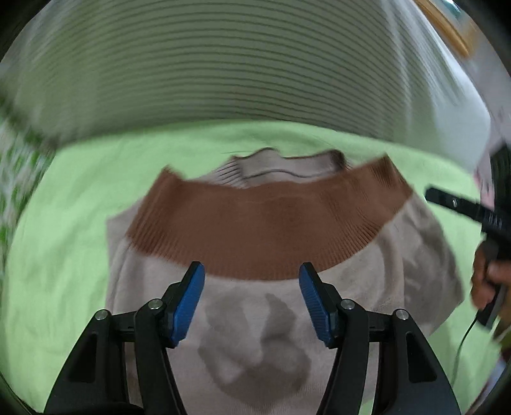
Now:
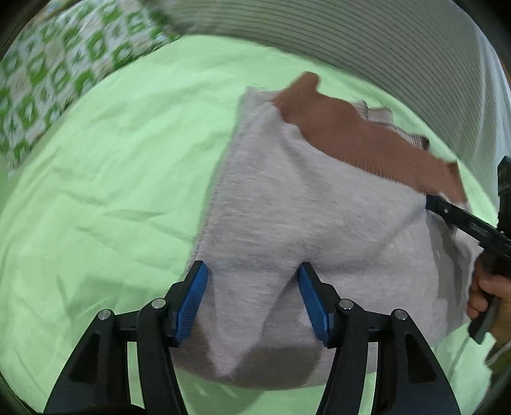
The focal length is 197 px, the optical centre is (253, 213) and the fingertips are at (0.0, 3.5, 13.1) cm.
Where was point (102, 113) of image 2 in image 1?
[28, 271]
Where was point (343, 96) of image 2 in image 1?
[209, 164]
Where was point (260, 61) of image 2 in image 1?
[116, 165]
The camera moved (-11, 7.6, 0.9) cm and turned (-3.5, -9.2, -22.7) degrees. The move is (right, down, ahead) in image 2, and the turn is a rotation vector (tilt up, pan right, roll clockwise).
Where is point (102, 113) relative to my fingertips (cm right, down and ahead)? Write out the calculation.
Match in image 1: (28, 271)
Lens distortion: too large to triangulate
Estimated depth ~ 16.7 cm
Right of the camera ~ -18.8 cm
Down from the camera ~ -12.4 cm
Offset = (right, down, depth) - fingertips = (-18.8, -12.4, 16.7) - (0.0, 3.5, 13.1) = (-18.8, -15.9, 3.6) cm
Between the fingers? no
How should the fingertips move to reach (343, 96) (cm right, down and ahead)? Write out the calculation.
Match in image 1: (209, 164)
Lens distortion: too large to triangulate
Estimated depth ~ 20.3 cm
Right of the camera ~ 11.8 cm
Down from the camera ~ -15.1 cm
Offset = (right, down, depth) - fingertips = (11.8, -15.1, 20.3) - (0.0, 3.5, 13.1) = (11.8, -18.6, 7.2) cm
Between the fingers? no
